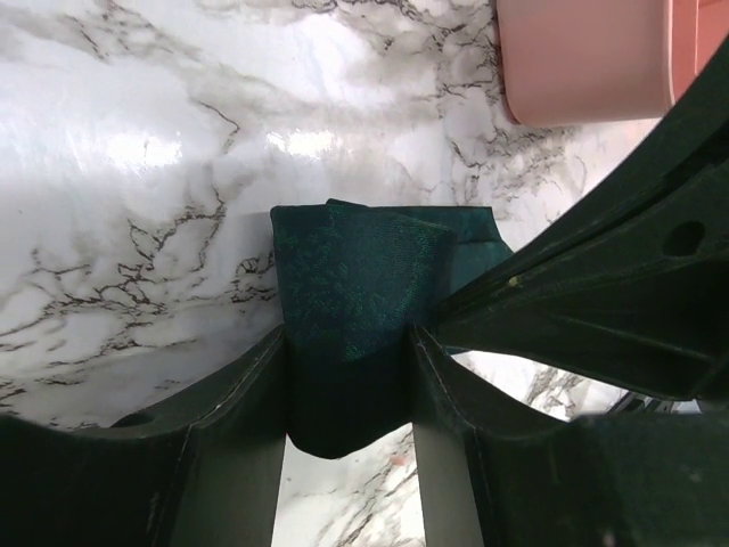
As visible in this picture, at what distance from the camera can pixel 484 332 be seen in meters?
0.148

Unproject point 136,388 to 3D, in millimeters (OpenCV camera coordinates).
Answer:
(-72, 34, 137)

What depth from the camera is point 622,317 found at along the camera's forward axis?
131 mm

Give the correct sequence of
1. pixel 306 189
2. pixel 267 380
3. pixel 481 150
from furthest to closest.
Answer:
1. pixel 481 150
2. pixel 306 189
3. pixel 267 380

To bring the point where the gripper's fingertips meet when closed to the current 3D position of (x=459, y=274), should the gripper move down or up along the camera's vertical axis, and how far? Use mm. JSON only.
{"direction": "up", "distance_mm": 21}

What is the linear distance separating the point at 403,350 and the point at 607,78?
166mm

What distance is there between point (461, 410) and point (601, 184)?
86mm

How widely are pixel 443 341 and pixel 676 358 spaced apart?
2.82 inches

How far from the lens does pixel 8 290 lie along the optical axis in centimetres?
11.3

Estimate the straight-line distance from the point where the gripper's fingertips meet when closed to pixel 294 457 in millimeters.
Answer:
67

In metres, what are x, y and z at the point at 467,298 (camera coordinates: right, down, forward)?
(0.033, 0.006, 0.147)

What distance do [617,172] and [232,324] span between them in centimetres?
13.0

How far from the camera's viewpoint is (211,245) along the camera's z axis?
148mm

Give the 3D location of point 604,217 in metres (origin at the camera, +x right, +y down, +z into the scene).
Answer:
(0.064, -0.017, 0.120)

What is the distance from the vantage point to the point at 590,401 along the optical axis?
395mm

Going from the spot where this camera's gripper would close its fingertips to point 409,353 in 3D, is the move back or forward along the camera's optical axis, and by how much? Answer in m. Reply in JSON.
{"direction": "back", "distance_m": 0.023}

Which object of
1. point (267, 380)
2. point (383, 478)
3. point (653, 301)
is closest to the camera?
point (267, 380)

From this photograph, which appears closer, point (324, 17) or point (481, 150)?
point (324, 17)

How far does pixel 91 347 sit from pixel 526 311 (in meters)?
0.129

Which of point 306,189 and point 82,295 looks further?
point 306,189

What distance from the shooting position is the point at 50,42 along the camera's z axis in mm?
114

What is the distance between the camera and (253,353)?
0.114 meters

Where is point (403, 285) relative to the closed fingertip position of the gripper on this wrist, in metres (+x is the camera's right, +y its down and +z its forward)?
(0.017, -0.017, -0.018)

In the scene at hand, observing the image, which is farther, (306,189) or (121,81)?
(306,189)

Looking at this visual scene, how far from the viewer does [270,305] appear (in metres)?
0.165

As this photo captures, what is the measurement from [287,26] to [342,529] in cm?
21.0

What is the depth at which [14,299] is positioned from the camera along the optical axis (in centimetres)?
11.4
